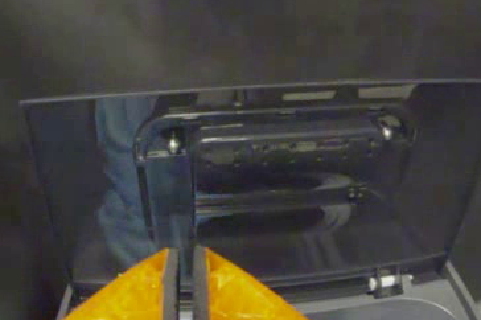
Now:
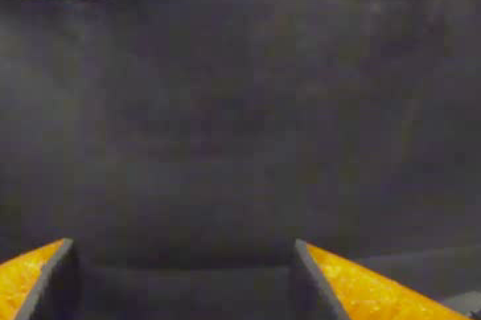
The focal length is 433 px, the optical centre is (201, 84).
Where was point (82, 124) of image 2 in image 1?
[155, 58]
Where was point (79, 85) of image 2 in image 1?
[152, 26]
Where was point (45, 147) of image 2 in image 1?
[125, 80]
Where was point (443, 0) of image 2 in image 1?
out of view
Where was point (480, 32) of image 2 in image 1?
out of view
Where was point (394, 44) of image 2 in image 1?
out of view
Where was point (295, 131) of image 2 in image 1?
[325, 54]
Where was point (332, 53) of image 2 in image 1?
out of view
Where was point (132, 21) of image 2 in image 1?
out of view
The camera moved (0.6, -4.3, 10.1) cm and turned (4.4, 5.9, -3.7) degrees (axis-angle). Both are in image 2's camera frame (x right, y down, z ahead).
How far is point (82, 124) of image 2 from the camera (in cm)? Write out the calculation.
Same point in image 1: (155, 58)
Lens distortion: too large to triangulate
Depth ≈ 37.0 cm
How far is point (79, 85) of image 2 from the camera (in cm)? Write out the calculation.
Same point in image 1: (152, 26)
Lens distortion: too large to triangulate
Depth ≈ 35.5 cm
